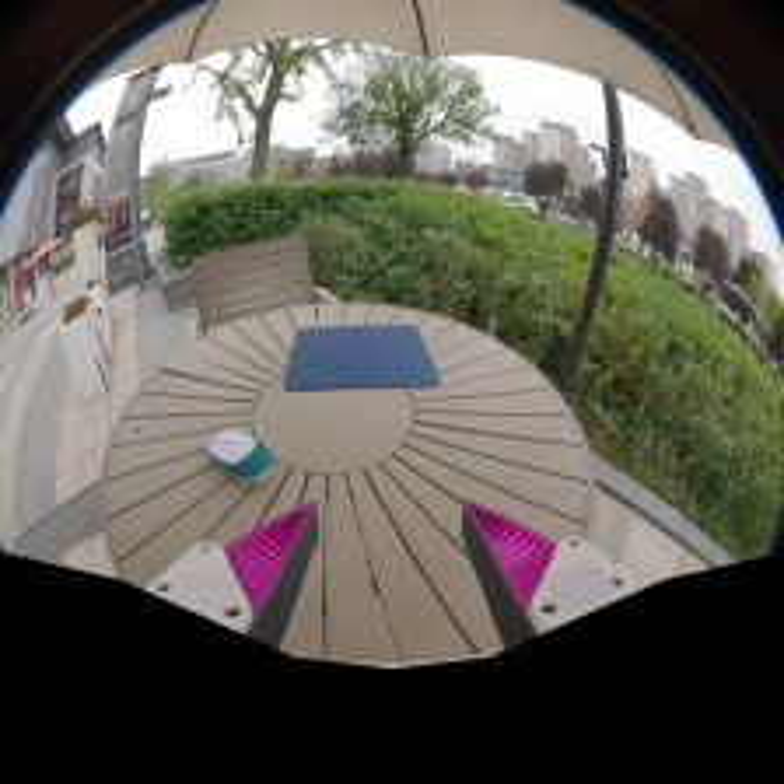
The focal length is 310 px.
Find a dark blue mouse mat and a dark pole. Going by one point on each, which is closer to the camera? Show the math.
Dark blue mouse mat: pixel (362, 358), depth ≈ 53.7 cm
Dark pole: pixel (600, 264), depth ≈ 63.4 cm
Depths: 53.7 < 63.4
Closer: dark blue mouse mat
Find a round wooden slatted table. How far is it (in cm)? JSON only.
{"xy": [421, 456], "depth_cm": 37.6}
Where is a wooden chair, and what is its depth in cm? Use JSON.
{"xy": [253, 274], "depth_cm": 99.5}
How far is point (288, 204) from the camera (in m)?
2.812
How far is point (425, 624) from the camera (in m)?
0.213
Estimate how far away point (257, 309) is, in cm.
103.2
